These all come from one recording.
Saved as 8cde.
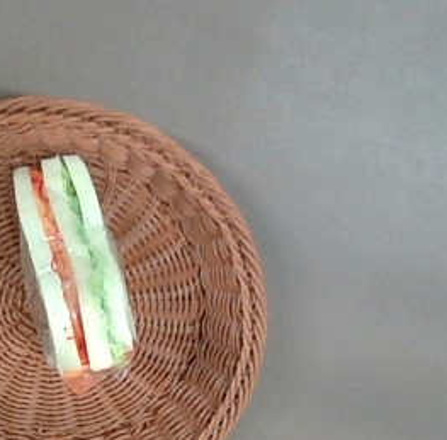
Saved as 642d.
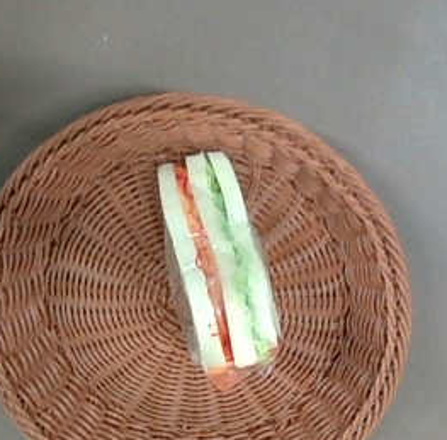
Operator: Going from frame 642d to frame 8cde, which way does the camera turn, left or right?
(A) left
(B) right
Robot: (B) right
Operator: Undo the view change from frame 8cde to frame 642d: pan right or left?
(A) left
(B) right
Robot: (B) right
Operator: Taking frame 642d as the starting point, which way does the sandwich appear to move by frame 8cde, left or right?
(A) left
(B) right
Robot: (A) left
